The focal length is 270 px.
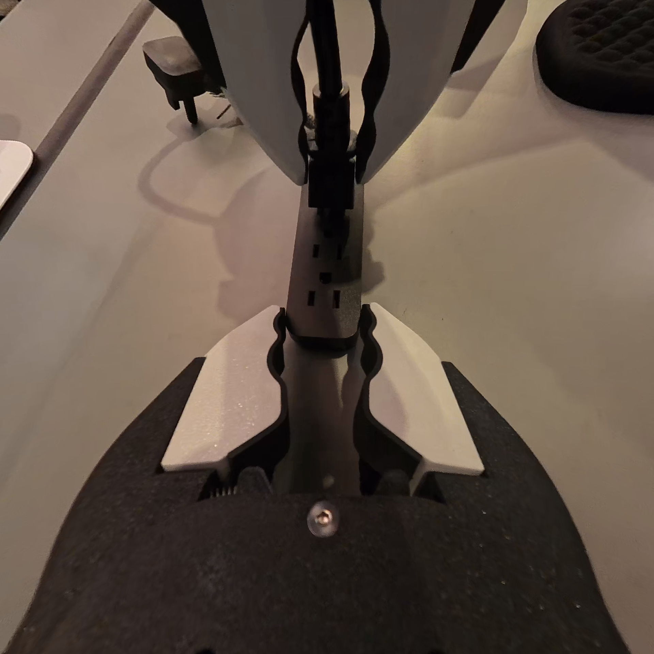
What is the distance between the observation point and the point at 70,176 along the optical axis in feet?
0.709

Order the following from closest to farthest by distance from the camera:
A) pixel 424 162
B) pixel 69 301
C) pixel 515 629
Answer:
pixel 515 629, pixel 69 301, pixel 424 162

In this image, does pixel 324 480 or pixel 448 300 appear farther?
pixel 448 300

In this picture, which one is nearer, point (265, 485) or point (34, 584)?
point (265, 485)

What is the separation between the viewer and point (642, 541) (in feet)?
0.387

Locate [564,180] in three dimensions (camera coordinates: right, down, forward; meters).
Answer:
(0.162, -0.100, 0.187)

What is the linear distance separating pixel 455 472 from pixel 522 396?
0.108 meters

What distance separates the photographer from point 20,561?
12.8 centimetres

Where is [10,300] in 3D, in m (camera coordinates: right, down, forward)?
(-0.207, -0.017, 0.179)

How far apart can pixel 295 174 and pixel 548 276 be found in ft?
0.514

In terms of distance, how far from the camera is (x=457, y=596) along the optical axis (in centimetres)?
4.1

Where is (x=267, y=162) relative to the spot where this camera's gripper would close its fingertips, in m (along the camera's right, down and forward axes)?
(-0.044, -0.117, 0.065)

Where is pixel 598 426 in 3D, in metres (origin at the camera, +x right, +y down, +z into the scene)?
(0.133, 0.049, 0.134)

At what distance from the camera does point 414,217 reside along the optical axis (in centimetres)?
18.5

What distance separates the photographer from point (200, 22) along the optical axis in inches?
2.81

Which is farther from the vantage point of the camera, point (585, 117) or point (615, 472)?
point (585, 117)

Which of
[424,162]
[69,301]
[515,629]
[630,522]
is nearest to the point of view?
[515,629]

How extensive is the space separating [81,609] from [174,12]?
0.123m

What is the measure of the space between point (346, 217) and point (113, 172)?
0.647 feet

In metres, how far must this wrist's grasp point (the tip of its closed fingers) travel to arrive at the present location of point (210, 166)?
0.161

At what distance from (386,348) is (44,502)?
18.4 cm

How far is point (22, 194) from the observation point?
0.699 feet

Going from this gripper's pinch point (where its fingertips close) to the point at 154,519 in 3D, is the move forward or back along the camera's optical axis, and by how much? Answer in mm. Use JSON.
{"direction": "back", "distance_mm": 92}

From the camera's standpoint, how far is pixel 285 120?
9.7 centimetres

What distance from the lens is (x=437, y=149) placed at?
20.4cm

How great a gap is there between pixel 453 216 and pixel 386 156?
0.293 feet

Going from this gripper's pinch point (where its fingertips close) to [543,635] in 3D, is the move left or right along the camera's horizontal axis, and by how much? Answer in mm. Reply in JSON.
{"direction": "right", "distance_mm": 31}
